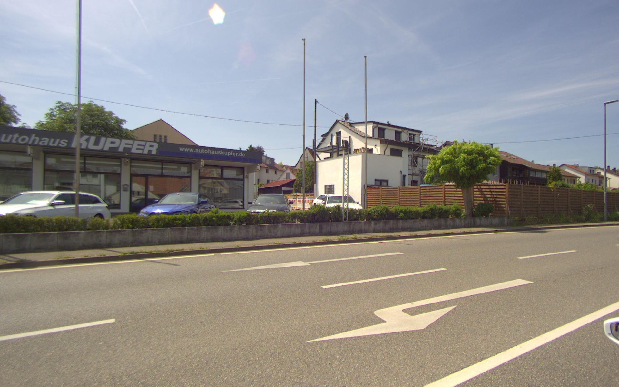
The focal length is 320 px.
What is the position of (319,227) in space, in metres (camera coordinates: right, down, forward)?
(0.26, 1.13, 11.67)

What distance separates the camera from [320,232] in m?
11.7

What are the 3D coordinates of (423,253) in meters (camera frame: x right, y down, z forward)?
(2.90, 1.44, 8.27)

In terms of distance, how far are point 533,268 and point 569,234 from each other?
831 centimetres

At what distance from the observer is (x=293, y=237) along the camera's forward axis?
1028 centimetres

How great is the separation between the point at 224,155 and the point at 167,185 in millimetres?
6792

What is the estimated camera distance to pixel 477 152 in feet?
52.3

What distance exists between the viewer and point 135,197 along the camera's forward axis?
831 inches

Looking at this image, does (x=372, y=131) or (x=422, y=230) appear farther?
(x=372, y=131)

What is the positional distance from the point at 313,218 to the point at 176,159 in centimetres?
1052

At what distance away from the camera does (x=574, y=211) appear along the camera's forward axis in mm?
21141

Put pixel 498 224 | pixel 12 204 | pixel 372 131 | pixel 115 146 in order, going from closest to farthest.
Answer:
pixel 12 204 < pixel 498 224 < pixel 115 146 < pixel 372 131

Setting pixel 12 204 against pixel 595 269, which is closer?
pixel 595 269

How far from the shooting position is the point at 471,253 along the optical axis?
8286 millimetres

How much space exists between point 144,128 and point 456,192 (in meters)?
46.4

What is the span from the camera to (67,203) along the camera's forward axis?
10.4m

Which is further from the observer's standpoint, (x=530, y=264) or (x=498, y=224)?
(x=498, y=224)

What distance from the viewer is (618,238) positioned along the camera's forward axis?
39.3 ft

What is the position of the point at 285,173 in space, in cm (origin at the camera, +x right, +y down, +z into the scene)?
(-529, -430, 6413)

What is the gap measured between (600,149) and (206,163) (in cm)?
2760

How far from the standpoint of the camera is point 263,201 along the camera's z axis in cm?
1323

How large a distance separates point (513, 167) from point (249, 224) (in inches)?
2164

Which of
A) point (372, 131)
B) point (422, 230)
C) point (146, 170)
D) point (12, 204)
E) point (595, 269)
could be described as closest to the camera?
point (595, 269)
